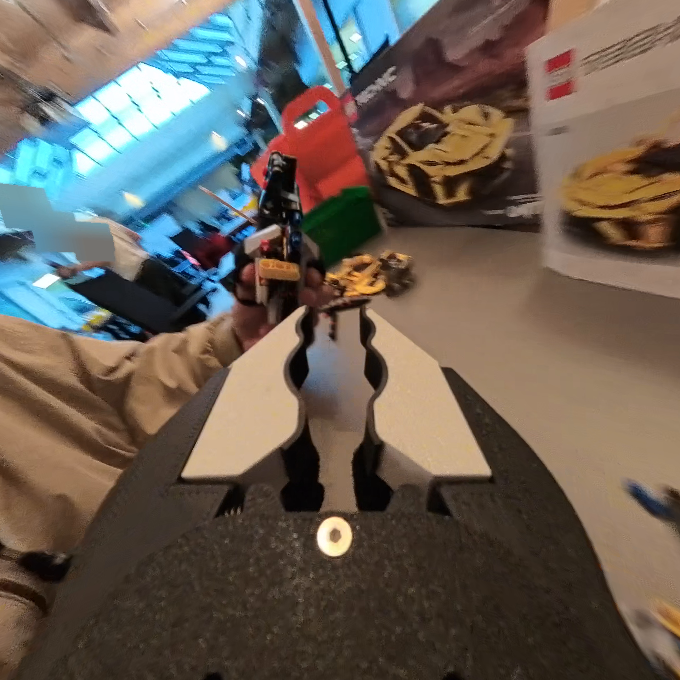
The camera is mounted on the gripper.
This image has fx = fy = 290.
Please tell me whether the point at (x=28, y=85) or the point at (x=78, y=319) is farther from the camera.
point at (x=78, y=319)
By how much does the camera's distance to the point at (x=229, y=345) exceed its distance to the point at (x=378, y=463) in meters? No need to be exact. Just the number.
0.3
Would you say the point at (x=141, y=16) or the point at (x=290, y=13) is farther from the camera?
point at (x=290, y=13)
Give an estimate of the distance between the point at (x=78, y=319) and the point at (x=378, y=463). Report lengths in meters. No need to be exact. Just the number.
6.4
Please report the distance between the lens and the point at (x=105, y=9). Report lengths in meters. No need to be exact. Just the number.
3.1
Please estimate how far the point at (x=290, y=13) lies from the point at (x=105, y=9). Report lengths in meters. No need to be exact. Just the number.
2.7
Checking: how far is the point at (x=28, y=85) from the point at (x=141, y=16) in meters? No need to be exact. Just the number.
1.5
